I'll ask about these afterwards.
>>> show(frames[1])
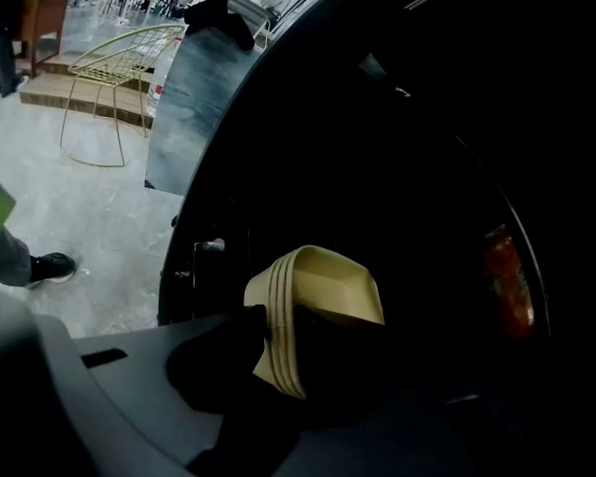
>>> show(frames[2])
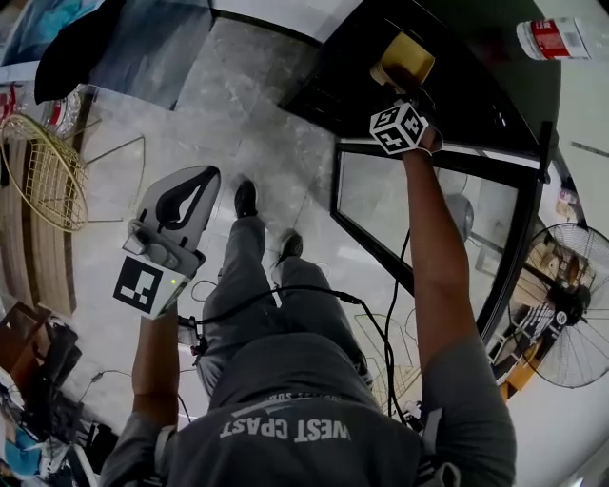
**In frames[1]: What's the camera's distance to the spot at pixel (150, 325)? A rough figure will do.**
approx. 456 mm

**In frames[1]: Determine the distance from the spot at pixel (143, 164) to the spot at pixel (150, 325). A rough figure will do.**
approx. 855 mm

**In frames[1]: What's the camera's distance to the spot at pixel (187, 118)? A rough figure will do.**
approx. 427 mm

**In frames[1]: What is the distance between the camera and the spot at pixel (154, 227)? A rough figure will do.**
approx. 609 mm

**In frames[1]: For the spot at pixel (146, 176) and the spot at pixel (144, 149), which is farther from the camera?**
the spot at pixel (144, 149)

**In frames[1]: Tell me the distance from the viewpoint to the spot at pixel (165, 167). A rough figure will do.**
approx. 575 mm

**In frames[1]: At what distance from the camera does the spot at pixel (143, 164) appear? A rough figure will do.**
approx. 635 mm

